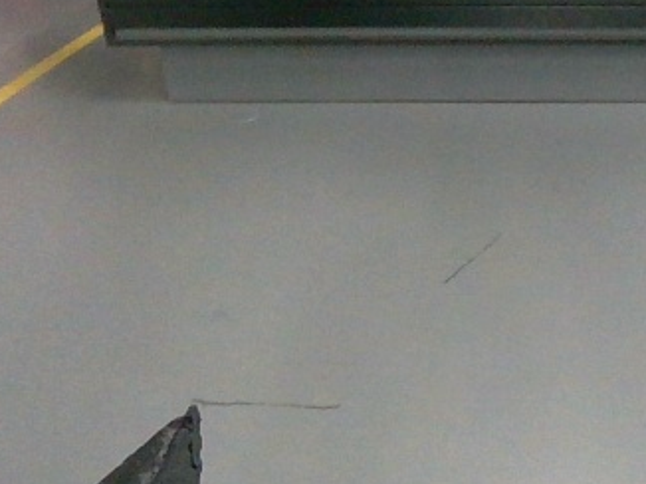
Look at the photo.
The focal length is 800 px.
Q: Which is the more distant of pixel [314, 401] and pixel [500, 24]?
A: Pixel [500, 24] sits farther back.
Q: what is distance between pixel [121, 10] and pixel [522, 24]
A: Close to 89.1 centimetres.
Q: distance camera pixel [375, 411]
A: Looks like 97.5 centimetres.
Q: What distance is pixel [121, 10] from the camera at?
A: 185.8 centimetres from the camera.
Q: Tell me the distance from the camera to pixel [522, 24].
A: Approximately 170.8 centimetres.
Q: depth from camera for pixel [216, 431]
A: Depth: 97.3 centimetres.
Q: Where along the depth axis is pixel [369, 423], counting from the camera?
A: It's 95.9 centimetres away.
Q: how far is it pixel [500, 24] to pixel [375, 411]
A: Around 106.3 centimetres.
